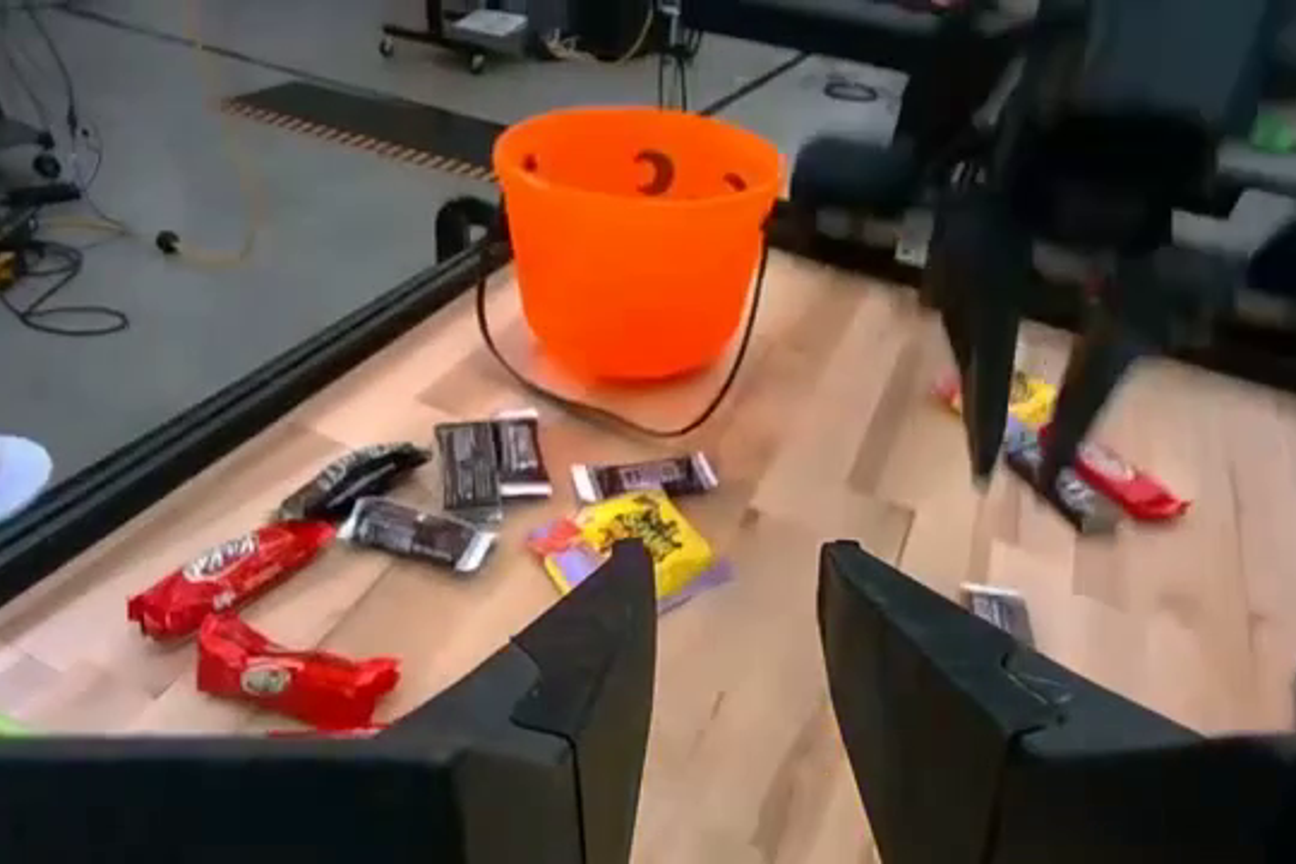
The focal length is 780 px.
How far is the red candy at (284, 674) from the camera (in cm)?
32.0
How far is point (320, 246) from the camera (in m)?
2.450
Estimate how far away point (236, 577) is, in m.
0.353
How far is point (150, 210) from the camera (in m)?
2.546
